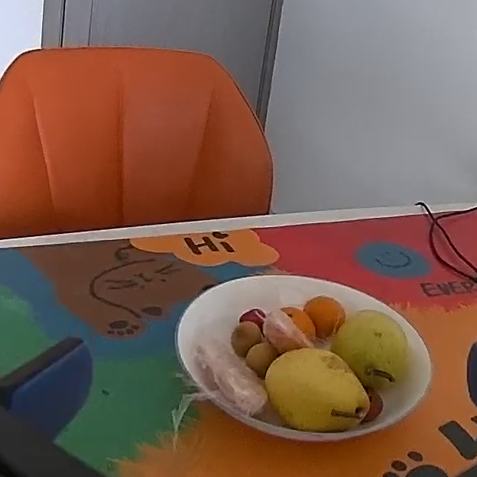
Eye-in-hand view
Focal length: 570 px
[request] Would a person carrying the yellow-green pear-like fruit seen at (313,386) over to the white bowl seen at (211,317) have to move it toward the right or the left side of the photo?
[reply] Left
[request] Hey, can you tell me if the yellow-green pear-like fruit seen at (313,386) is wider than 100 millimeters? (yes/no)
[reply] No
